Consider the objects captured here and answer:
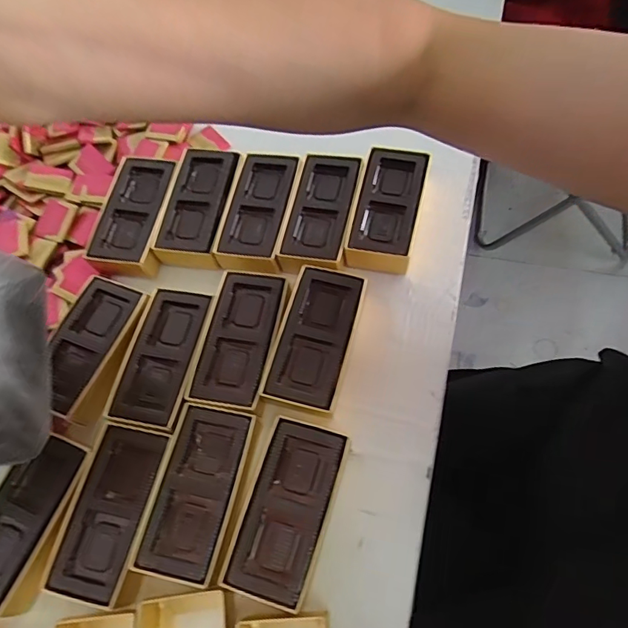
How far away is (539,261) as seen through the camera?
118.0 centimetres

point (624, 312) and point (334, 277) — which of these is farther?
point (624, 312)

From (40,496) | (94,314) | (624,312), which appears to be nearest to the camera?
(40,496)

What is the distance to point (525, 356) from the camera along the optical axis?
1.071 m

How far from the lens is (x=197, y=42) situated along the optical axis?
0.214 metres

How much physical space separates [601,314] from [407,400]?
89.9cm

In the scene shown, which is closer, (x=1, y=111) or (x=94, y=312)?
(x=1, y=111)

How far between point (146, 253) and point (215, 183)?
0.097 meters

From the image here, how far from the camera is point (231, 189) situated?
45.5 centimetres

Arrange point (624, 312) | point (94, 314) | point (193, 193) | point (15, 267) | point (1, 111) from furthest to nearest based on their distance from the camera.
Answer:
point (624, 312) → point (193, 193) → point (94, 314) → point (15, 267) → point (1, 111)

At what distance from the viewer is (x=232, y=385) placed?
37.5 cm

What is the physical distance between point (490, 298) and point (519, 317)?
8.5 centimetres

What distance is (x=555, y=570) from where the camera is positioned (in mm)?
444

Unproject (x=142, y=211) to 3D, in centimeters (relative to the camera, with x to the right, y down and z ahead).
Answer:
(-15.9, -9.6, 46.1)

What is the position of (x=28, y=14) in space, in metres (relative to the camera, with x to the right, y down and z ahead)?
(-0.103, -0.108, 0.181)

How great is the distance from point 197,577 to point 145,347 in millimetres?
176

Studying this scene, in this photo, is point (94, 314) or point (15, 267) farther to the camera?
point (94, 314)

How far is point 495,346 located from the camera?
3.593 feet

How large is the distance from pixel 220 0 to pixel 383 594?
0.361 metres

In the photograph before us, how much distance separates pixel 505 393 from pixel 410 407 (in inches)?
9.11

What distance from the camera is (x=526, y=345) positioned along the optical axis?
107.9 cm

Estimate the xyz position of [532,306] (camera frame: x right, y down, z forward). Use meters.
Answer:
(0.528, -0.019, 1.132)

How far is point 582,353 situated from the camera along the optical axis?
103.4 cm
